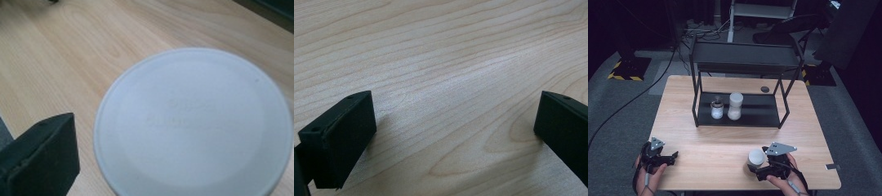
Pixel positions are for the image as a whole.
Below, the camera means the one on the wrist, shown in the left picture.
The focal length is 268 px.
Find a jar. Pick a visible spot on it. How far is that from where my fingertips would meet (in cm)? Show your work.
Where the fingertips would meet: at (192, 120), depth ≈ 11.2 cm
Jar: at (193, 141), depth ≈ 7.1 cm
Forward = object depth − fingertip depth = 7.1 − 11.2 = -4.1 cm
Right of the fingertips ≈ -0.3 cm
Down from the fingertips ≈ 0.3 cm
Distance = √(forward² + right² + down²) = √((-4.1)² + (-0.3)² + 0.3²) = 4.1 cm
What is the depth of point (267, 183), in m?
0.063
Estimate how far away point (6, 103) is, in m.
0.255
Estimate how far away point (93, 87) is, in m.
0.253
